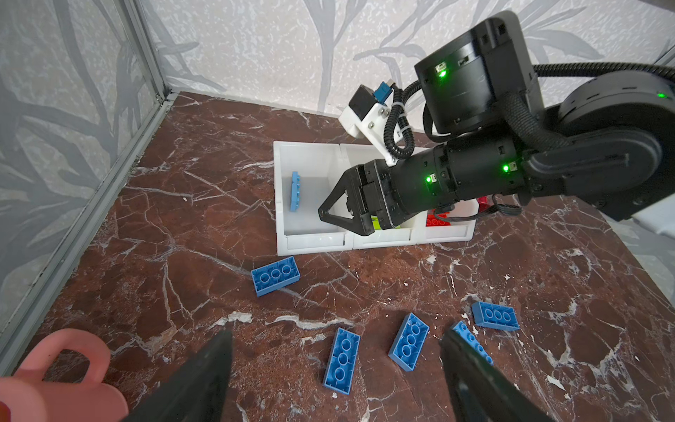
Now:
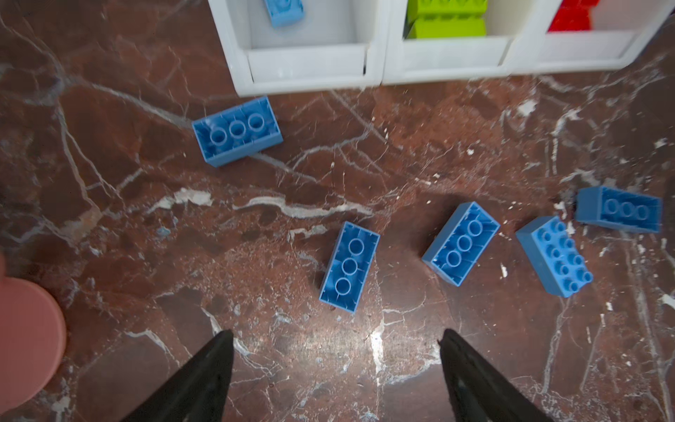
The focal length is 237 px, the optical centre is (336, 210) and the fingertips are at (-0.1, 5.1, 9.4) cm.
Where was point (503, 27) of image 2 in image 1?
[407, 223]
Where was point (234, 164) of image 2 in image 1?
[268, 294]
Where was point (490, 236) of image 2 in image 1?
[425, 334]
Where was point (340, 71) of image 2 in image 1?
[332, 243]
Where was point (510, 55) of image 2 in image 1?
[413, 235]
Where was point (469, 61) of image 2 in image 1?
[394, 238]
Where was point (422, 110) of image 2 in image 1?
[375, 261]
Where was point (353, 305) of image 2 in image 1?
[347, 388]
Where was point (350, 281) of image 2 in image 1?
[344, 370]
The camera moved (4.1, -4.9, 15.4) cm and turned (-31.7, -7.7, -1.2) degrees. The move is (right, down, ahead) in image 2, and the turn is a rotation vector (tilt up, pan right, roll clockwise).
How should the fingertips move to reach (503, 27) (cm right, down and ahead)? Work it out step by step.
In image 1: (407, 223)
Lens distortion: small, but non-square pixels can throw off triangulation
Depth by eye: about 20.4 cm
Right of the camera: about 14.5 cm
Down from the camera: about -14.7 cm
Offset = (right, down, depth) - fingertips = (14.5, -14.7, 20.4) - (-0.1, 5.1, 9.4) = (14.6, -19.8, 11.0) cm
Between the fingers? no
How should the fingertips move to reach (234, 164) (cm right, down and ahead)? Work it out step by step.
In image 1: (268, 294)
Lens distortion: small
With the camera's turn undone = (268, 294) rotated by (31.7, 7.7, 1.2) degrees = (304, 157)
Parallax in x = 304 - 234 = 70 px
Pixels from centre = 304 - 336 = -32 px
Depth = (focal length * move right - pixels from centre * move ahead) / parallax = (237 * 4.1 - (-32) * 15.4) / 70 = (971.7 - (-492.8)) / 70 = 1464.5 / 70 = 20.9 cm
Right of the camera: about -9.0 cm
Down from the camera: about -3.8 cm
Offset = (right, down, depth) - fingertips = (-9.0, -3.8, 20.9) - (-0.1, 5.1, 9.4) = (-8.9, -8.9, 11.5) cm
Between the fingers? no
